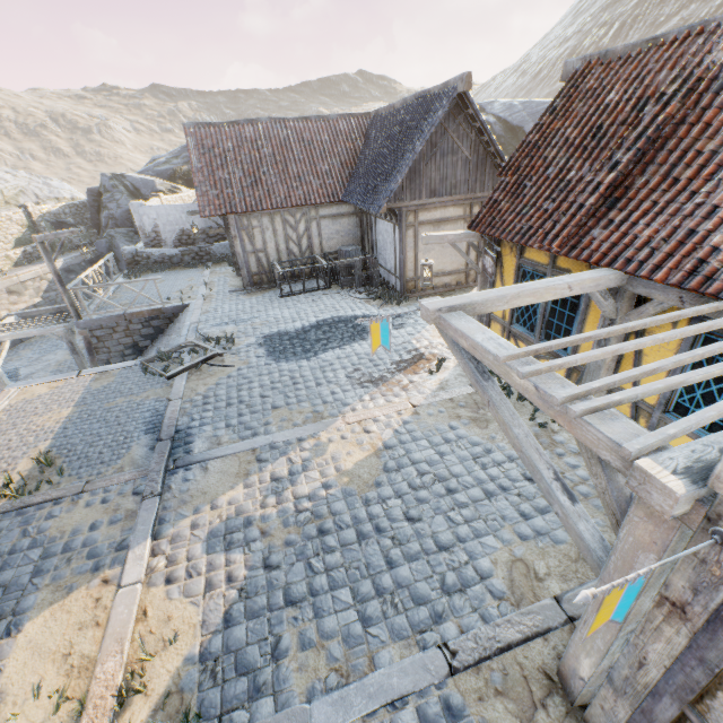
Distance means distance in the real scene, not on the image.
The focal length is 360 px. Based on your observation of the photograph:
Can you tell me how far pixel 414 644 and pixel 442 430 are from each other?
11.3 feet

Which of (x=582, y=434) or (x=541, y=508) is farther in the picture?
(x=541, y=508)

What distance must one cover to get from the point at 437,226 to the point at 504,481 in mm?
8898

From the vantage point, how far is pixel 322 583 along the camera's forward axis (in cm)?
446

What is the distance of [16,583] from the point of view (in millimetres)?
4746

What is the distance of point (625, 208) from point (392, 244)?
8076mm

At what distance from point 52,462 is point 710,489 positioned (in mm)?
8996

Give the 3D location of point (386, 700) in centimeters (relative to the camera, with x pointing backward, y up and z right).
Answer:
(-345, -324, 24)

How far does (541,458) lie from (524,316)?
484 cm

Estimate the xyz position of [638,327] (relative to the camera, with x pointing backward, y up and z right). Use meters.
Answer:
(-3.48, 0.33, 2.67)

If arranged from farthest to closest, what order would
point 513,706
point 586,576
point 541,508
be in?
point 541,508, point 586,576, point 513,706

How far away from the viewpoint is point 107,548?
16.7 ft

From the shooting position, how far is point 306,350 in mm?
9852

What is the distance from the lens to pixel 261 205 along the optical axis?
13727mm

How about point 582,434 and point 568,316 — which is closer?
point 582,434

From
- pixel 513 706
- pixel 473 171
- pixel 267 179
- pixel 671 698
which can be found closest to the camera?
pixel 671 698

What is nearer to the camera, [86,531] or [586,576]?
[586,576]

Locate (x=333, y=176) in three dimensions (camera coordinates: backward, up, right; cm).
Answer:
(-1459, 746, -112)

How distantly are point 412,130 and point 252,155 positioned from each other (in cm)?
678

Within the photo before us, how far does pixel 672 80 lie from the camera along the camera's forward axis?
533cm

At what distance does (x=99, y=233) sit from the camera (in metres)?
28.3

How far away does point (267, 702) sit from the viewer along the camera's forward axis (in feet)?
11.5

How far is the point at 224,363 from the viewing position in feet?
31.4
